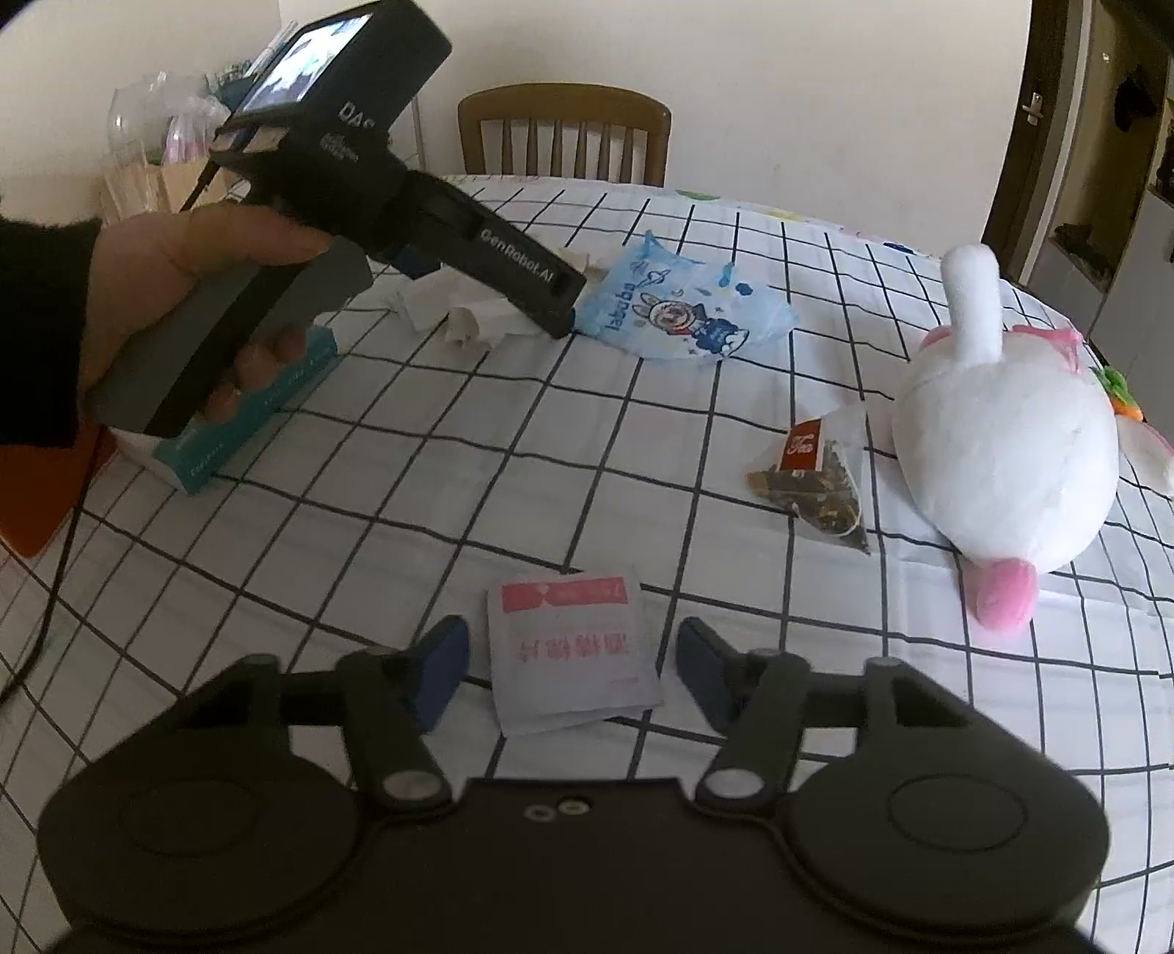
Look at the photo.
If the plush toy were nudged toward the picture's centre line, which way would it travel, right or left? left
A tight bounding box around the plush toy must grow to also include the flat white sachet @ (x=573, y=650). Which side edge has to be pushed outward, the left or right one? left
